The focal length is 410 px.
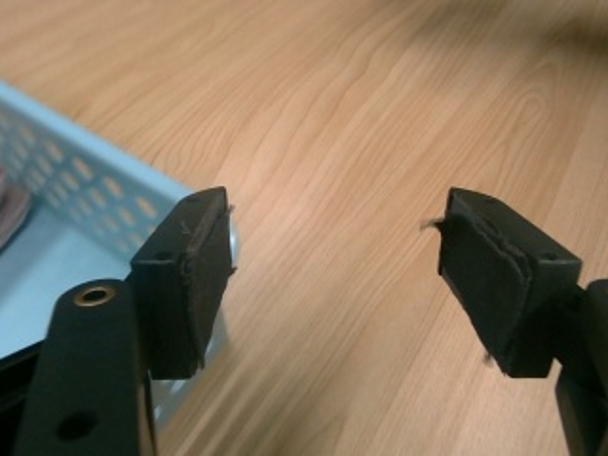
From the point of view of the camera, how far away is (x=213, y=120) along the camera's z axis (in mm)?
259

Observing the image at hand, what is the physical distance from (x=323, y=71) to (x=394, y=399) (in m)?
0.221

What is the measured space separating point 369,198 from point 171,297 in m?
0.168

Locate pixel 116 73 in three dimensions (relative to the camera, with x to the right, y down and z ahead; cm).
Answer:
(-12.8, -10.6, 28.4)

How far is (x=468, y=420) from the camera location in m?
0.166

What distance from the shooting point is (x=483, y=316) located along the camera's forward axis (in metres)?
0.086

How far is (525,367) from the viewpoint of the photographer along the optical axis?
0.078 metres

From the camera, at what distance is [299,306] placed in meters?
0.191

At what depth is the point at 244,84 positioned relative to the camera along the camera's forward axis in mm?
281

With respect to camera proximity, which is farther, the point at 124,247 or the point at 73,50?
the point at 73,50

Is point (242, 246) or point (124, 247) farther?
point (242, 246)

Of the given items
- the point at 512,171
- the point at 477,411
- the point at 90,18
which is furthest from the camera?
the point at 90,18

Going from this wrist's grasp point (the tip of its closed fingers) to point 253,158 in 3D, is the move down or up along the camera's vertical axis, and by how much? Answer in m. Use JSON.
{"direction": "up", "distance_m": 0.036}

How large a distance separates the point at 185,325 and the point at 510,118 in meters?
0.268

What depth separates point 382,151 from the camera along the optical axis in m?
0.250

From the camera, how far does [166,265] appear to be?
7.3cm

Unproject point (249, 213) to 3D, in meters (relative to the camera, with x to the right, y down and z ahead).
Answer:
(-0.029, -0.008, 0.220)

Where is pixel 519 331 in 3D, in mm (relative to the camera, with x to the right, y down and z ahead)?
(40, 19, 76)

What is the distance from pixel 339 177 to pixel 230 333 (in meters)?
0.106

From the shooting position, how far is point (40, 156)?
0.525 ft

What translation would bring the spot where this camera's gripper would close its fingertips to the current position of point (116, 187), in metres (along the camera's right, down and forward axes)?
(-0.068, -0.009, 0.029)

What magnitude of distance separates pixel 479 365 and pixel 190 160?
0.603ft

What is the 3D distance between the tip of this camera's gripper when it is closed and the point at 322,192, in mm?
123

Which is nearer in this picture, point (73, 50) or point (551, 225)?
point (551, 225)

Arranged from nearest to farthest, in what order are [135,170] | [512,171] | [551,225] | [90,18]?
[135,170], [551,225], [512,171], [90,18]

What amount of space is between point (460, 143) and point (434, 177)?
0.036m

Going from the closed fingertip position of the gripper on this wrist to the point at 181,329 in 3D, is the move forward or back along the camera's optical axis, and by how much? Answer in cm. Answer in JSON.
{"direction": "back", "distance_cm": 3.1}
